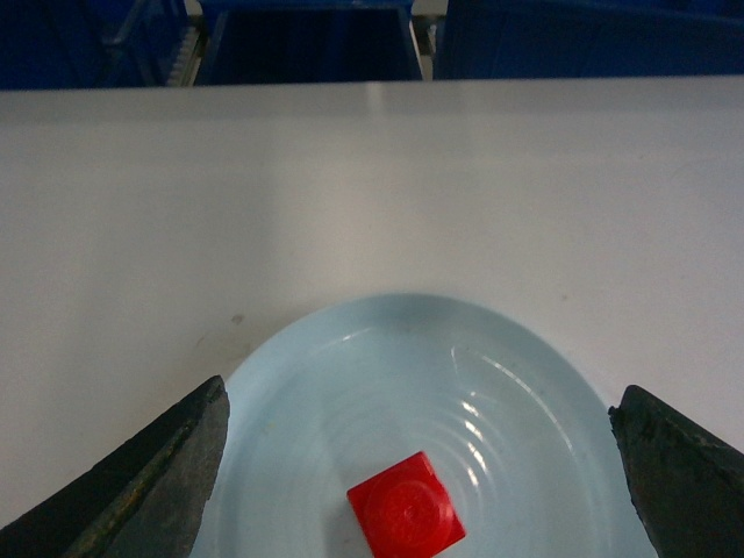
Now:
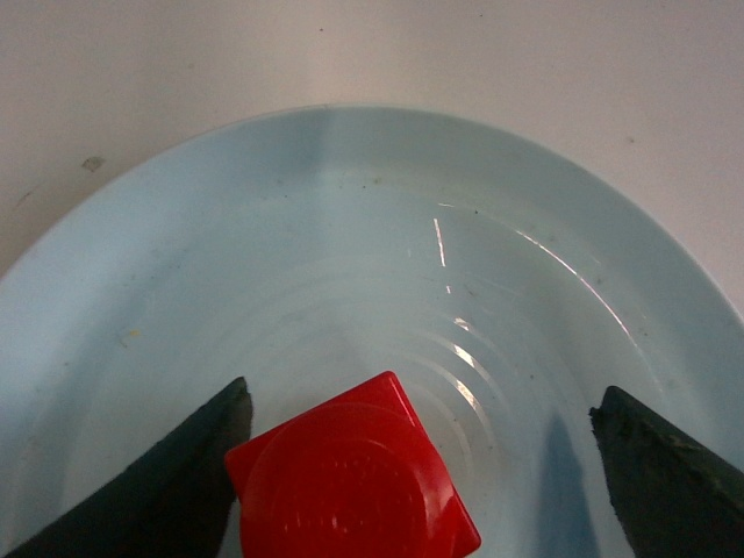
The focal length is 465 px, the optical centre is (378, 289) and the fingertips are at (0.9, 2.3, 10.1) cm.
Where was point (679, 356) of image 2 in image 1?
[587, 439]
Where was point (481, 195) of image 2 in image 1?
[470, 339]
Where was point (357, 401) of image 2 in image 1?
[408, 466]
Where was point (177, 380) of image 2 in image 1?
[296, 455]
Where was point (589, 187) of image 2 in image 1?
[533, 337]
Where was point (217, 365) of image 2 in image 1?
[319, 446]
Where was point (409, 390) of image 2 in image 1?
[430, 460]
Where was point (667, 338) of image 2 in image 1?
[580, 428]
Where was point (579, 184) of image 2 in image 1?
[527, 334]
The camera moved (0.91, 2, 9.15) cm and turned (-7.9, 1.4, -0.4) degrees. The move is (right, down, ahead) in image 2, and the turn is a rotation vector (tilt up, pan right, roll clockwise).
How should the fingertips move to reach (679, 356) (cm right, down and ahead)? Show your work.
Match in image 1: (587, 439)
Lens distortion: small
With the camera's turn undone = (587, 439) rotated by (7.9, -1.4, 0.4) degrees = (566, 371)
Parallax in x = 566 - 679 = -113 px
Pixels from centre = 566 - 378 = 188 px
Depth = (focal length × move right - pixels from centre × move ahead) / parallax = (465 × 0.91 - 188 × 9.15) / (-113) = (423.15 - 1720.2) / (-113) = -1297.05 / (-113) = 11.5 cm
Right of the camera = (x - centre x) × depth / focal length = (679 - 378) × 11.5 / 465 = 7.4 cm
Down from the camera = (y - centre y) × depth / focal length = (356 - 289) × 11.5 / 465 = 1.7 cm
Offset = (right, down, depth) - fingertips = (7.4, 1.7, 11.5) - (0.9, 2.3, 10.1) = (6.5, -0.6, 1.4) cm
Between the fingers? no
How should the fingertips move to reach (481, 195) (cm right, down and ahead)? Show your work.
Match in image 1: (470, 339)
Lens distortion: small
With the camera's turn undone = (470, 339) rotated by (7.9, -1.4, 0.4) degrees = (458, 275)
Parallax in y = 275 - 195 = 80 px
Pixels from centre = 275 - 289 = -14 px
Depth = (focal length × move down - pixels from centre × move ahead) / parallax = (465 × 2 - (-14) × 9.15) / 80 = (930 - (-128.1)) / 80 = 1058.1 / 80 = 13.2 cm
Right of the camera = (x - centre x) × depth / focal length = (481 - 378) × 13.2 / 465 = 2.9 cm
Down from the camera = (y - centre y) × depth / focal length = (195 - 289) × 13.2 / 465 = -2.7 cm
Offset = (right, down, depth) - fingertips = (2.9, -2.7, 13.2) - (0.9, 2.3, 10.1) = (2.0, -5.0, 3.1) cm
Between the fingers? no
